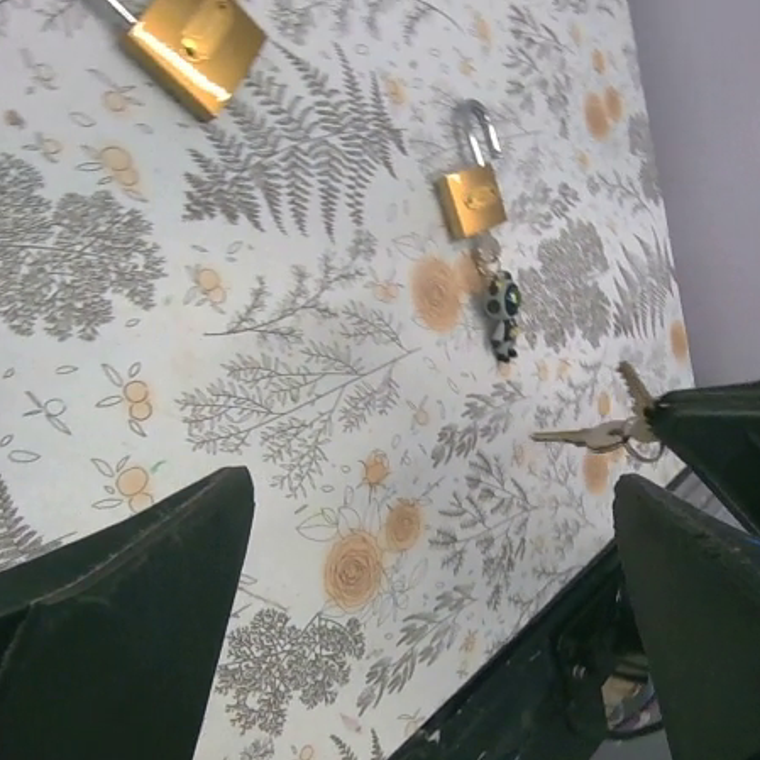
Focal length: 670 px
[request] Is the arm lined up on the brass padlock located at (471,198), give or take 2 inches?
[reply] No
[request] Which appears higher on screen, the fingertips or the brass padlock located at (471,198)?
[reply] In the picture, the brass padlock located at (471,198) appears higher than the fingertips.
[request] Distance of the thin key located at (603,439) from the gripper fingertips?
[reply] Around 5.1 inches, I'd say.
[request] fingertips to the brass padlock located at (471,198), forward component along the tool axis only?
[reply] The brass padlock located at (471,198) is 11.2 inches ahead.
